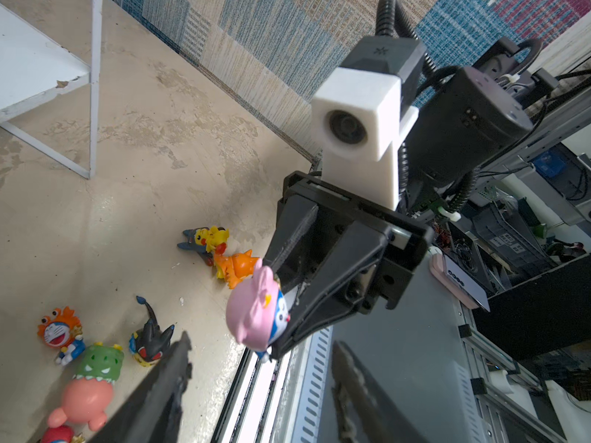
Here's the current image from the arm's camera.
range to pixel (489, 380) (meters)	0.67
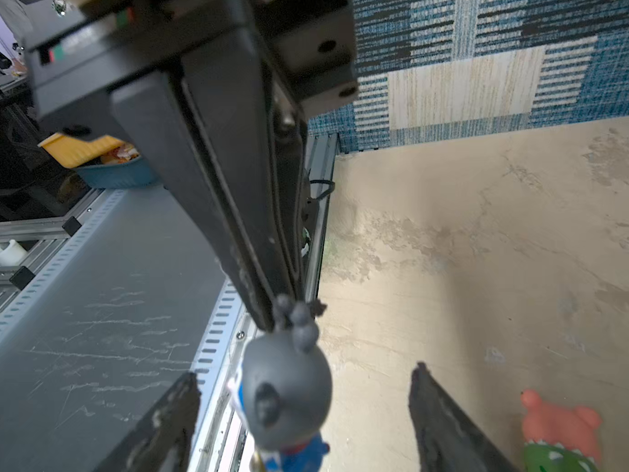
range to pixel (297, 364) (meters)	0.08
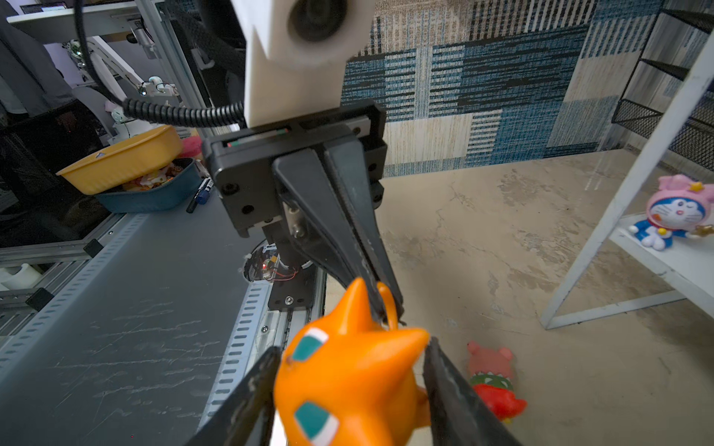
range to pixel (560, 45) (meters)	0.54
